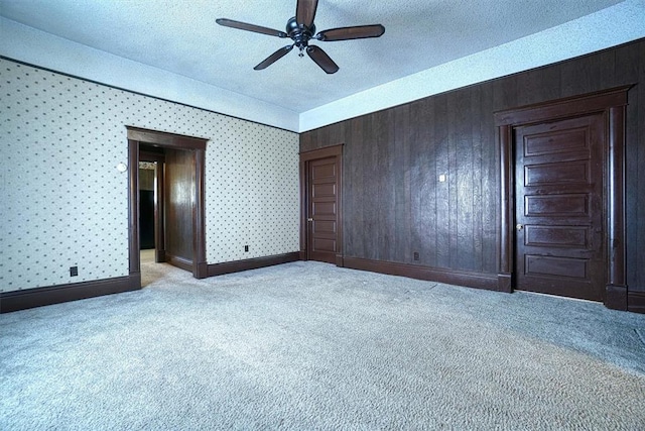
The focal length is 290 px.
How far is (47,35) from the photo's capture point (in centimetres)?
338

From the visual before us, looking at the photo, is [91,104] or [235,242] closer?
[91,104]

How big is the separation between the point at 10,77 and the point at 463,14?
501cm

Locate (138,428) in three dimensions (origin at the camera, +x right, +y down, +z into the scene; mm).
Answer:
(-897, 1037, 1395)

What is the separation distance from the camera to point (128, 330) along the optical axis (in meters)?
2.59

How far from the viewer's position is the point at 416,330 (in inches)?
100

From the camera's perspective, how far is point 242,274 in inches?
197

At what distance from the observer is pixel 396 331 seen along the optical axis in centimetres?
252

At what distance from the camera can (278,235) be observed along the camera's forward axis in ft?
19.5

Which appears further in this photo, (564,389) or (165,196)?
(165,196)

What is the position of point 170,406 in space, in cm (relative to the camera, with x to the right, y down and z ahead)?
(-82, 103, 155)

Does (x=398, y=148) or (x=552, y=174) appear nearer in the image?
(x=552, y=174)

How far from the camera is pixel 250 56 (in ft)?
12.8

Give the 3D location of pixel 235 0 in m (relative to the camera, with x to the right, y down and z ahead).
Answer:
(-0.87, -2.15, 2.86)

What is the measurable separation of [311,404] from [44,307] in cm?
355

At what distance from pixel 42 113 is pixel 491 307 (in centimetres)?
558

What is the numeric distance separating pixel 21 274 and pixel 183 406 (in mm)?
3116

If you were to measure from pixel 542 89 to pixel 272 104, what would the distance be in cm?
442

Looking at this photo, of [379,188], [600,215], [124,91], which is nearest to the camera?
[600,215]

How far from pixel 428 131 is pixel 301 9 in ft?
8.84

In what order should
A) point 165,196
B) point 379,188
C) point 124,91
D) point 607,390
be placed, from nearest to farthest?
point 607,390
point 124,91
point 379,188
point 165,196

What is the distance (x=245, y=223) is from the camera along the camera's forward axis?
536cm

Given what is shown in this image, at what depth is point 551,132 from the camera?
11.5 feet
